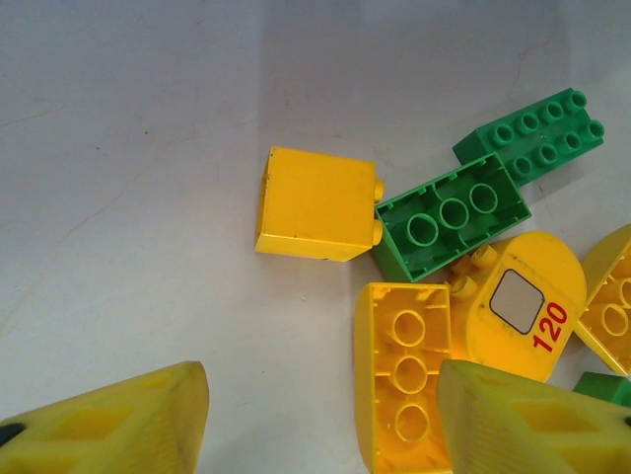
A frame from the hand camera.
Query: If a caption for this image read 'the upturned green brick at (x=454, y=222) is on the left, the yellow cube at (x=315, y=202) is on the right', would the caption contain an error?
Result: yes
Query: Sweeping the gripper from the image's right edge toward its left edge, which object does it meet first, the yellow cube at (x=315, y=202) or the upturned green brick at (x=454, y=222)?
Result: the upturned green brick
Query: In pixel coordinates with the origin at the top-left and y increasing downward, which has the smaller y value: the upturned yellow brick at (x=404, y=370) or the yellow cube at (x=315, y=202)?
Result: the yellow cube
